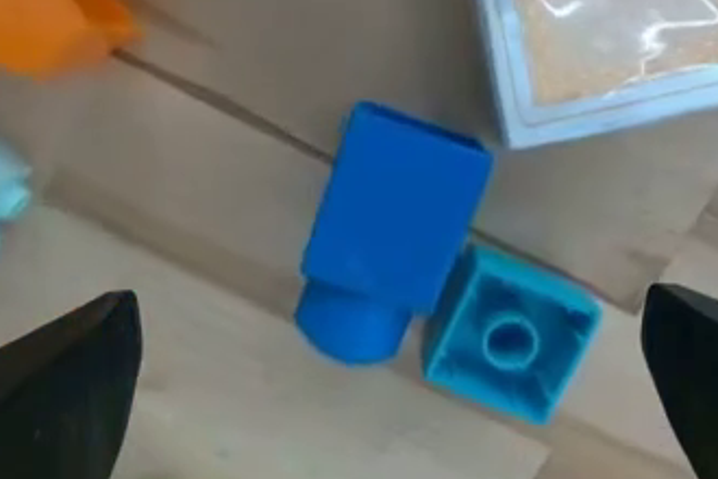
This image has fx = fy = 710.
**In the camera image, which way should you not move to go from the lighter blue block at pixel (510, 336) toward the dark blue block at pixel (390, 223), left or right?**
right

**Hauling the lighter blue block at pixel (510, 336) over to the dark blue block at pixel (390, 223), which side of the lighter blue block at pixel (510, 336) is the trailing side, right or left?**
right

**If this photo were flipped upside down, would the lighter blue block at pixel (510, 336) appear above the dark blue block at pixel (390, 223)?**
yes

